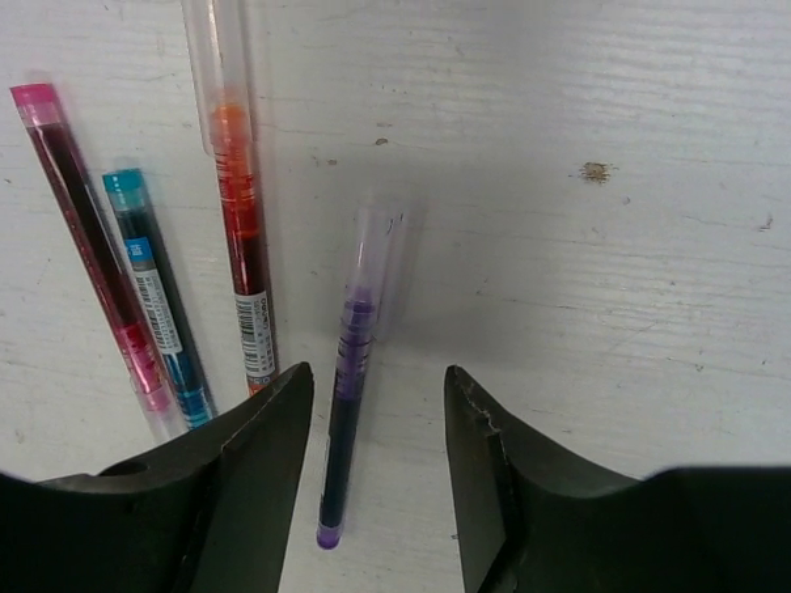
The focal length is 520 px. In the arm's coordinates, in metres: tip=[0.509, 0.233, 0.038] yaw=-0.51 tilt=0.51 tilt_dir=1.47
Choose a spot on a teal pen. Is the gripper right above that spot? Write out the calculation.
Teal pen: pixel (126, 189)
Spot straight below the gripper: (390, 352)
Error right in the image ~ -0.078 m
Error up in the image ~ 0.050 m
Image right, in the arm's axes = (cos(yaw), sin(yaw)) = (cos(-0.51), sin(-0.51)) = (0.873, -0.488)
Image up, in the arm's axes = (-sin(yaw), cos(yaw)) = (0.488, 0.873)
Move = error right * image right + error up * image up = -0.078 * (0.873, -0.488) + 0.050 * (0.488, 0.873) = (-0.044, 0.082) m
Goal = tip + move = (0.509, 0.233) + (-0.044, 0.082) = (0.465, 0.315) m
Length of the move = sqrt((-0.044)**2 + 0.082**2) = 0.093 m
Lined up (within 0.02 m)? 0.093 >= 0.02, so no
